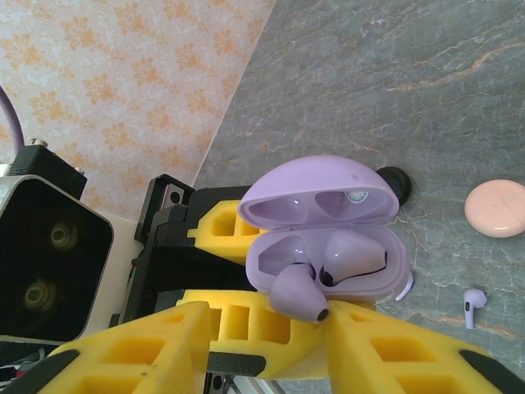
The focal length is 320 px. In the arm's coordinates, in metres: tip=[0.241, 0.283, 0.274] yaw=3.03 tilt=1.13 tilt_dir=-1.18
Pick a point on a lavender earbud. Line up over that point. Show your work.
Lavender earbud: pixel (296, 297)
Spot straight below the gripper: (291, 317)
Error right in the image ≈ 0.015 m
Error up in the image ≈ 0.003 m
Image right, in the arm's axes = (cos(yaw), sin(yaw)) = (cos(3.03), sin(3.03)) = (-0.994, 0.111)
Image up, in the arm's axes = (-sin(yaw), cos(yaw)) = (-0.111, -0.994)
Move = error right × image right + error up × image up = 0.015 × (-0.994, 0.111) + 0.003 × (-0.111, -0.994) = (-0.015, -0.001) m
New position = tip + move = (0.241, 0.283) + (-0.015, -0.001) = (0.226, 0.282) m
Distance to move = √((-0.015)² + (-0.001)²) = 0.015 m
Lined up already (within 0.02 m)? 0.015 < 0.02, so yes
